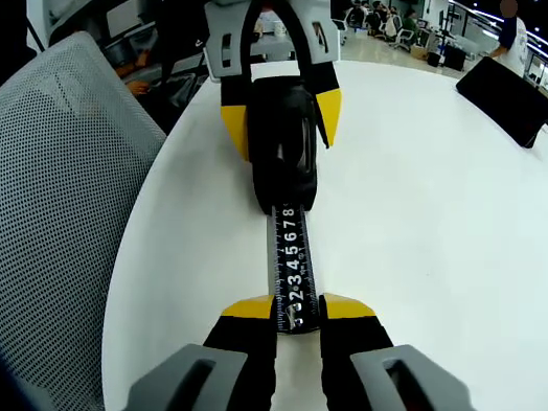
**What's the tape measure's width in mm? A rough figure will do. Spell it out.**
twenty-two millimetres

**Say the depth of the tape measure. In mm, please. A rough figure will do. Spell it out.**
one hundred twenty-seven millimetres

